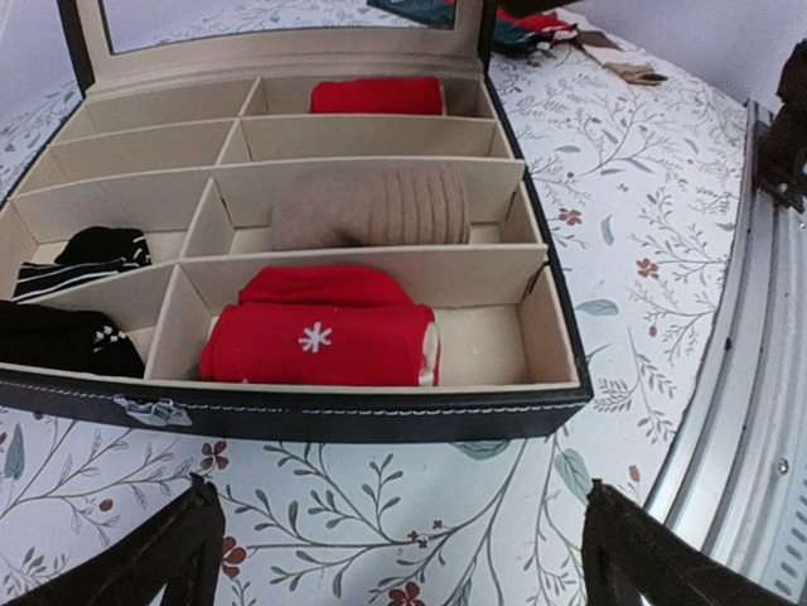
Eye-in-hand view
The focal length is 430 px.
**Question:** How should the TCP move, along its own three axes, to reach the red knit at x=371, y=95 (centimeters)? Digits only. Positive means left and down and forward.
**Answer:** 2, -9, 22

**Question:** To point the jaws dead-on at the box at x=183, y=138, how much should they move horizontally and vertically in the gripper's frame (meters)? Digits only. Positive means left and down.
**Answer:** 0.14, -0.08

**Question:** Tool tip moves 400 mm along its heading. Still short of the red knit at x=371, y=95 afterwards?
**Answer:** No

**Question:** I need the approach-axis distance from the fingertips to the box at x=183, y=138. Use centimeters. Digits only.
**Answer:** 20

